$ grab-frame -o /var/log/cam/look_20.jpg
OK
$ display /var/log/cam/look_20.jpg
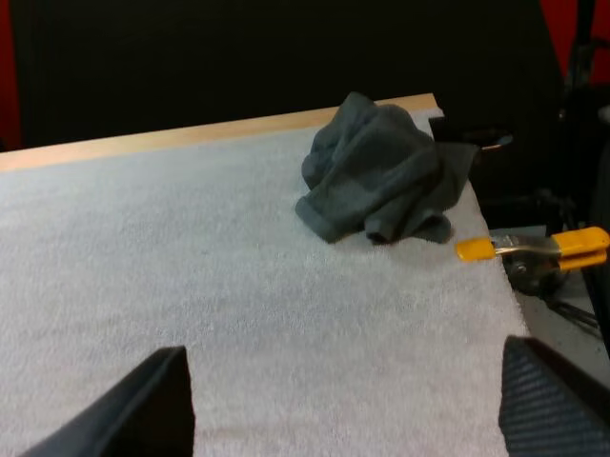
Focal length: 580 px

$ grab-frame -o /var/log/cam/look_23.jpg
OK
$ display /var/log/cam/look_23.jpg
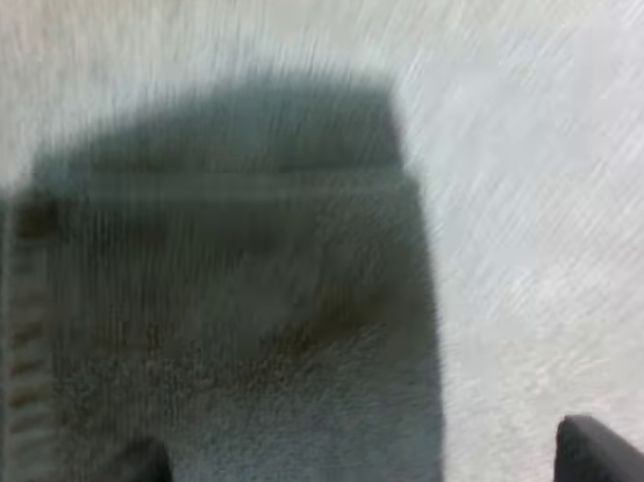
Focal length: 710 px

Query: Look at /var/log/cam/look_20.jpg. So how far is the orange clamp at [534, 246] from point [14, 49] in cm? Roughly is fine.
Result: My estimate is 107 cm.
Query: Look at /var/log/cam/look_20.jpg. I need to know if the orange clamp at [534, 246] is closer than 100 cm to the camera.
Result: Yes
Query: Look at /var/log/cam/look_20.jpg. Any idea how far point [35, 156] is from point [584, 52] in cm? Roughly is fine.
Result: Just about 96 cm.
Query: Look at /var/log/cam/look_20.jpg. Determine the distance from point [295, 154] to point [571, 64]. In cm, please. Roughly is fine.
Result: 68 cm or so.
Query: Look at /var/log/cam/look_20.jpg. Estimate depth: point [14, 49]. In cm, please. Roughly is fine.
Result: Depth: 116 cm.
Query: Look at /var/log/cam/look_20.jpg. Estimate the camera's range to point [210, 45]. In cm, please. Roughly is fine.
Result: It's about 111 cm away.
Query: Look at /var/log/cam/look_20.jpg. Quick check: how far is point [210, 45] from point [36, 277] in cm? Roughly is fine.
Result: Somewhere around 64 cm.
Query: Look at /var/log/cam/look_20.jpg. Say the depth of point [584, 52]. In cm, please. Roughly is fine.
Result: It's about 109 cm away.
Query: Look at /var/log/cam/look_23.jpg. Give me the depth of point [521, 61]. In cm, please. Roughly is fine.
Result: Roughly 23 cm.
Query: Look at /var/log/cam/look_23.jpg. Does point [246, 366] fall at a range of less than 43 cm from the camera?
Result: Yes
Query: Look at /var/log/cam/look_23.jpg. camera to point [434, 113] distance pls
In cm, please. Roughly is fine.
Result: Roughly 23 cm.
